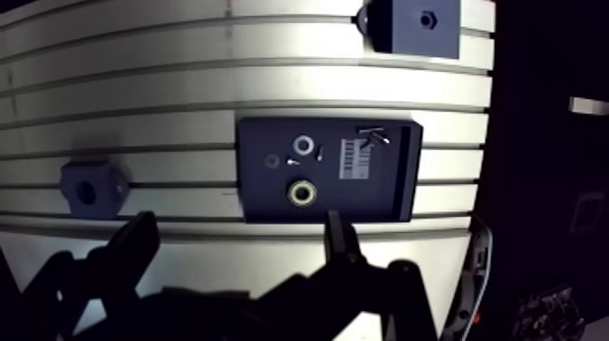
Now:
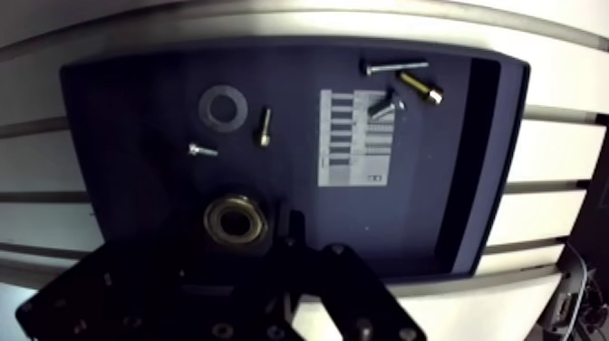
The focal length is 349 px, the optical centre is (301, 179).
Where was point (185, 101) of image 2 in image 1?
[287, 141]
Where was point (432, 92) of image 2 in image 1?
[385, 139]
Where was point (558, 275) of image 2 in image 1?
[469, 233]
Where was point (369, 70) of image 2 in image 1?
[360, 131]
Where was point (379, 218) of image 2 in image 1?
[365, 193]
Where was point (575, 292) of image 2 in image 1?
[485, 247]
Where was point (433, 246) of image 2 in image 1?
[391, 209]
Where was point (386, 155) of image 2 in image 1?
[367, 165]
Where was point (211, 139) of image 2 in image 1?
[296, 157]
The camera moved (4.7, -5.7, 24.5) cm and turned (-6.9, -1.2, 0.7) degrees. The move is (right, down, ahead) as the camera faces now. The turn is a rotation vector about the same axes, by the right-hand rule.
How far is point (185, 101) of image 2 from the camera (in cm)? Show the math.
Match in image 1: (287, 141)
Lens distortion: too large to triangulate
Depth by eye: about 15.6 cm
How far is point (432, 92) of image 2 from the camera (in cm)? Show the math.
Match in image 1: (385, 139)
Lens distortion: too large to triangulate
Depth by eye: about 14.6 cm
